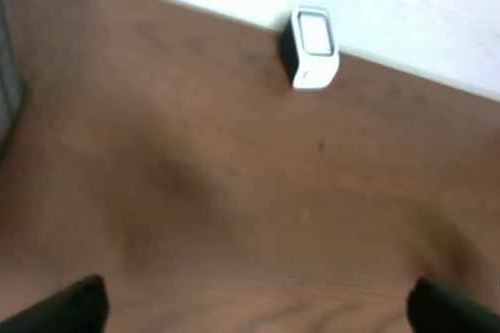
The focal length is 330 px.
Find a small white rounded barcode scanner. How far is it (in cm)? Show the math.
Location: (309, 55)
Edges: (280, 55), (334, 40)
Size in the image = sqrt((334 - 280)**2 + (55 - 40)**2) = 56 px
Physical size ~ 10.3 cm
Distance from the camera = focal length * physical size / size in the image = 330 * 10.3 / 56 = 60.7 cm
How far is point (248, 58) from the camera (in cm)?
60.2
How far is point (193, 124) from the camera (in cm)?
49.9
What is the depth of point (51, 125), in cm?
42.2
